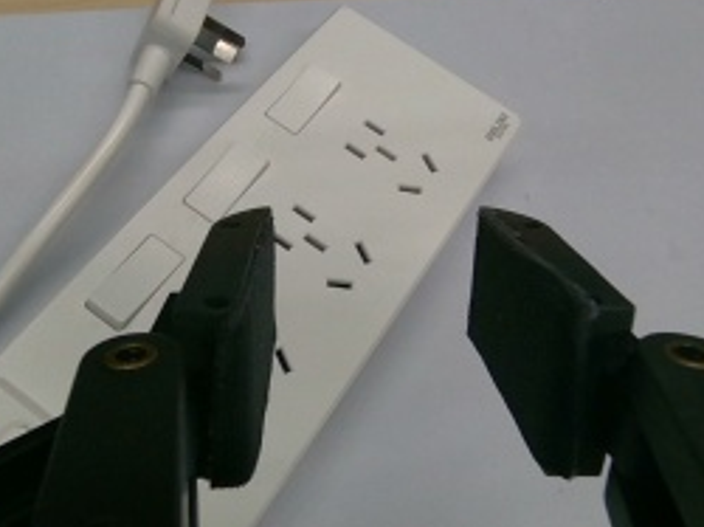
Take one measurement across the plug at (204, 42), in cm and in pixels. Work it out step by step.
Real span ≈ 3.5 cm
Endpoints: (150, 16), (236, 58)
Span in pixels = sqrt((236 - 150)^2 + (58 - 16)^2) = 96 px
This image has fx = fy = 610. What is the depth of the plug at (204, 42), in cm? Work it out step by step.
Depth = focal length * real span / span in pixels = 610 * 3.5 / 96 = 22.2 cm
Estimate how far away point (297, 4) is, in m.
0.27
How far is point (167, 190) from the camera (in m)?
0.20
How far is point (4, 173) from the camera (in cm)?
21.7
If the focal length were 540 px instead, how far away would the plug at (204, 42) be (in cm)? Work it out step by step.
Depth = focal length * real span / span in pixels = 540 * 3.5 / 96 = 19.7 cm
